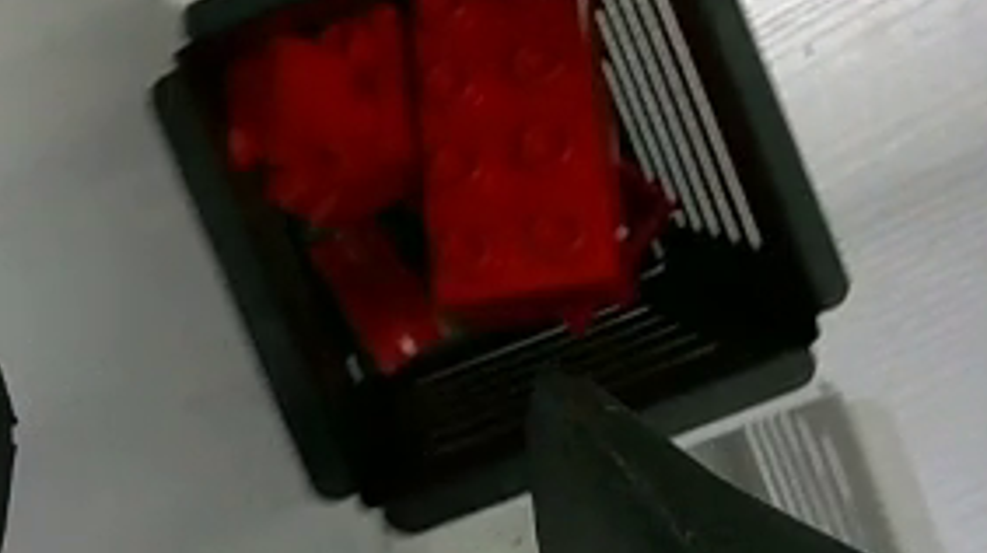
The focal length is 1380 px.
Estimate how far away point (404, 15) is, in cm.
26.1
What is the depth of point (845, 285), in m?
0.202
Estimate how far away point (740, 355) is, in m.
0.211
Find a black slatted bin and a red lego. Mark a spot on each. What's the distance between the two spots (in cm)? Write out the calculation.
Black slatted bin: at (425, 439), depth ~ 22.8 cm
Red lego: at (516, 120), depth ~ 24.1 cm
Offset in the image plane ~ 5.6 cm
Depth offset = 24.1 - 22.8 = 1.3 cm
Distance = sqrt(offset in the image plane**2 + depth offset**2) = sqrt(5.6**2 + 1.3**2) = 5.7 cm
